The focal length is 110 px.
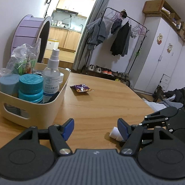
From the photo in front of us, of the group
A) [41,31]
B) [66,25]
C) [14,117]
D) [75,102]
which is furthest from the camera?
[66,25]

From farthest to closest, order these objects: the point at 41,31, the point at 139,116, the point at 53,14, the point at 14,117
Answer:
1. the point at 53,14
2. the point at 41,31
3. the point at 139,116
4. the point at 14,117

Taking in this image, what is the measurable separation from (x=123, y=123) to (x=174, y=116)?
16.6 centimetres

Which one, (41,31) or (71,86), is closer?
(71,86)

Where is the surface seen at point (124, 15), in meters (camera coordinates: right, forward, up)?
(0.626, 1.656, 1.553)

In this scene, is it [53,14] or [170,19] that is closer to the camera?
[170,19]

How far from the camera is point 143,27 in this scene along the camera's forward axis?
5.854 feet

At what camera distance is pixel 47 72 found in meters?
0.187

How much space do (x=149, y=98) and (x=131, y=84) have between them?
537 millimetres

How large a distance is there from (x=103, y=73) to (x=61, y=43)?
6.740ft

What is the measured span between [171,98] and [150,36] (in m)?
1.452

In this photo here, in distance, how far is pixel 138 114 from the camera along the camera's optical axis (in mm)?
347

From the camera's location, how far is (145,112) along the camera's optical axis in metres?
0.378

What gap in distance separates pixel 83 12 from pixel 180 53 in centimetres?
330.3

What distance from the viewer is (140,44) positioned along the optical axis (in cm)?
198.0

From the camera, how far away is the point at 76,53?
6.569 ft

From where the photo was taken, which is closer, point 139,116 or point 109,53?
point 139,116

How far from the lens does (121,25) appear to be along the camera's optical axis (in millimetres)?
1660

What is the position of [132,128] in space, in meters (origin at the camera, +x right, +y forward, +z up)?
(0.041, 0.099, -0.037)

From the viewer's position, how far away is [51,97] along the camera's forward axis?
19.4cm

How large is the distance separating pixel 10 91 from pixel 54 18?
13.037 feet

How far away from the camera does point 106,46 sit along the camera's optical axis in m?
2.033

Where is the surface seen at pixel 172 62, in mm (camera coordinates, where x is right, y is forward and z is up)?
(2001, 2045, 786)
